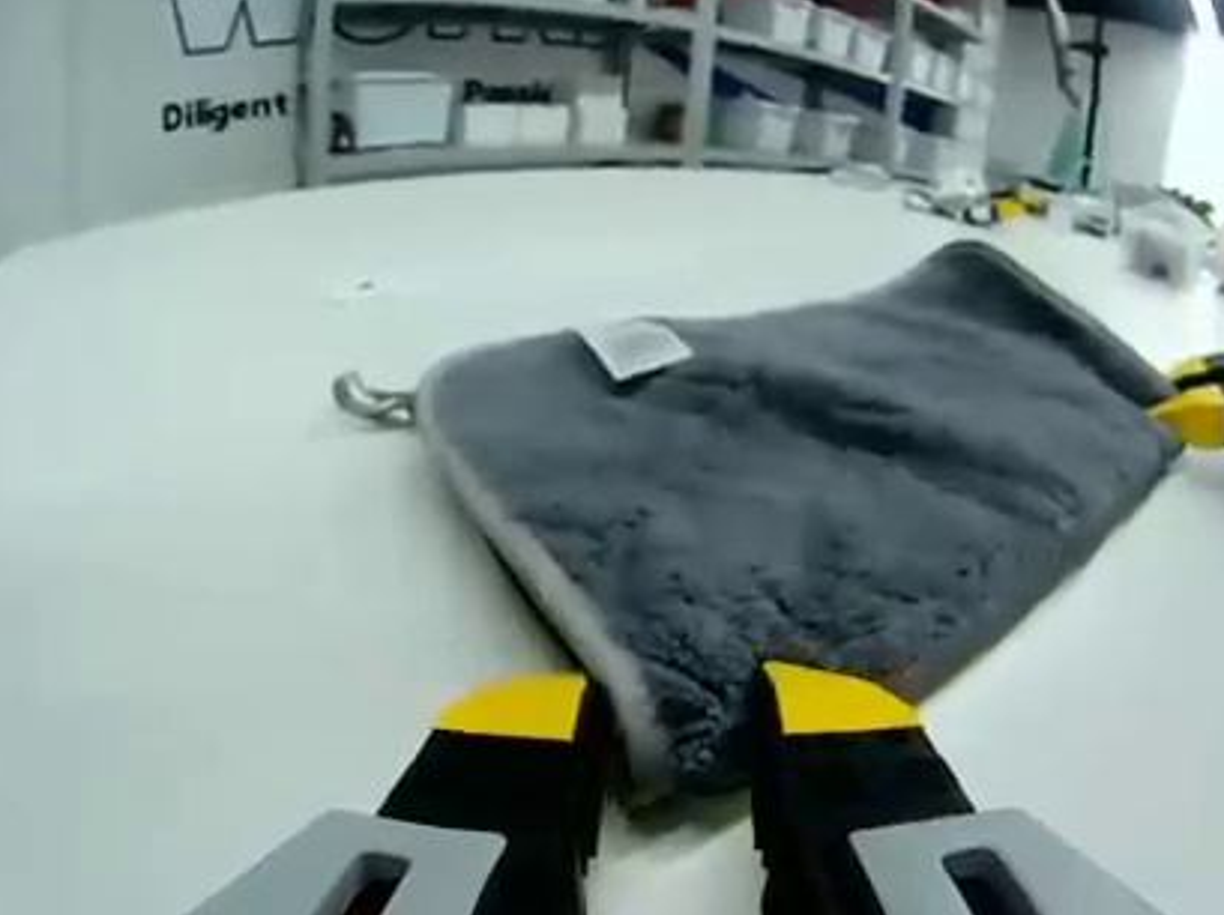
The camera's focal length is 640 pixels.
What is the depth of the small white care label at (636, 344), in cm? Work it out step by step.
Physical span ≈ 2.9 cm
Opposite edges: (595, 358), (672, 332)
Apparent span = √((672 − 595)² + (358 − 332)²) = 81 px
Distance = focal length × physical span ÷ apparent span = 640 × 2.9 ÷ 81 = 22.9 cm
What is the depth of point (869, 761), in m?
0.08
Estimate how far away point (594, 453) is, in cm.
17.4
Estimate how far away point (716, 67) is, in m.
3.25
